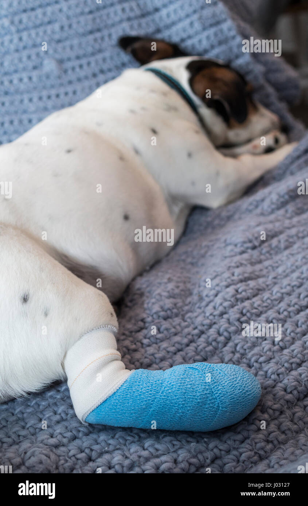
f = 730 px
Give an estimate of the overall length of the blue bandage wrap. Answer in centimetres. No need to be exact. about 12 cm
How wide do my fingers need to spread to hold the blue bandage wrap? Answer in centimetres. No need to be exact. about 4 cm
how wide would u say the white bandage sock is
Answer in centimetres. No need to be exact. about 5 cm
